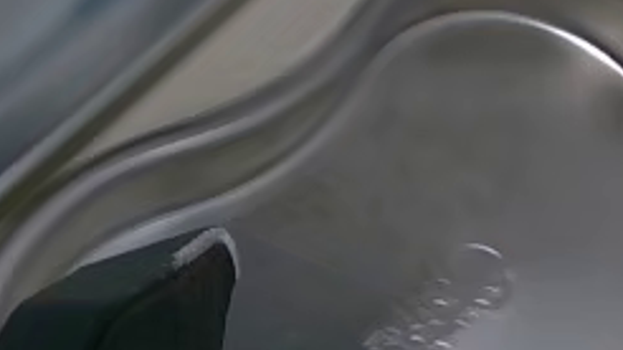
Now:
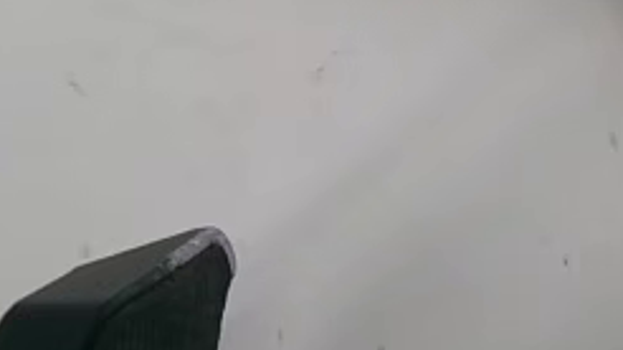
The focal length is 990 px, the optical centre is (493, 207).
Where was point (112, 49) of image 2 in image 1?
out of view
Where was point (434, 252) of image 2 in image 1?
out of view
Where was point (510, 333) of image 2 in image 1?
out of view
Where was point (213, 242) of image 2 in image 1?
on the gripper
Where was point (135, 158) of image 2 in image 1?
out of view
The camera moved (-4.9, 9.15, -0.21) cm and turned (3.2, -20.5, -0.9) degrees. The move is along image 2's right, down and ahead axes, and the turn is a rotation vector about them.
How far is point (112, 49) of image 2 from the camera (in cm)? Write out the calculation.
In image 1: out of view, so can't triangulate
Depth by eye ≈ 15.7 cm
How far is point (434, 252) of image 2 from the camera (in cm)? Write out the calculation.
In image 1: out of view, so can't triangulate
Depth by eye ≈ 14.5 cm
